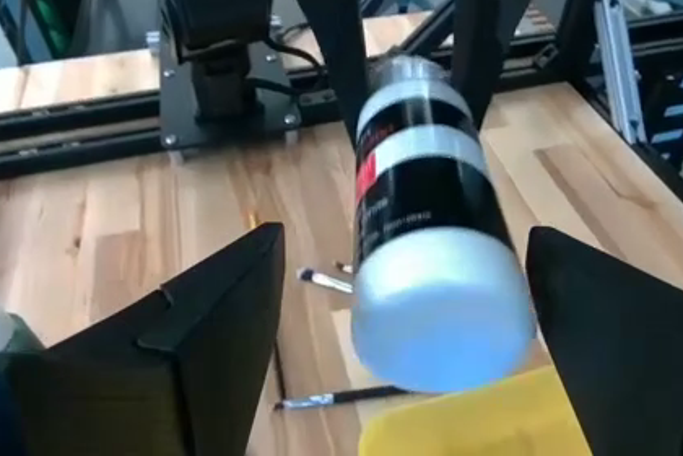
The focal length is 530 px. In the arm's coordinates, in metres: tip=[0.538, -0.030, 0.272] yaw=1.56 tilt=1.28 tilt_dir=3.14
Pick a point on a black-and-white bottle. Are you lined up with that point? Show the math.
Black-and-white bottle: pixel (426, 228)
Spot straight below the gripper: (411, 260)
Offset right in the picture ~ 0.003 m
Offset up in the picture ~ -0.005 m (measured parallel to the ground, though from here the point appears above the landing spot)
Picture right, in the arm's axes = (cos(yaw), sin(yaw)) = (cos(1.56), sin(1.56)) = (0.011, 1.000)
Picture up, in the arm's axes = (-sin(yaw), cos(yaw)) = (-1.000, 0.011)
Move = offset right * picture right + offset up * picture up = 0.003 * (0.011, 1.000) + (-0.005) * (-1.000, 0.011) = (0.005, 0.003) m
Target = tip + move = (0.538, -0.030) + (0.005, 0.003) = (0.543, -0.027) m
Distance to move = sqrt(0.005**2 + 0.003**2) = 0.006 m
Lined up (within 0.02 m)? 0.006 < 0.02, so yes
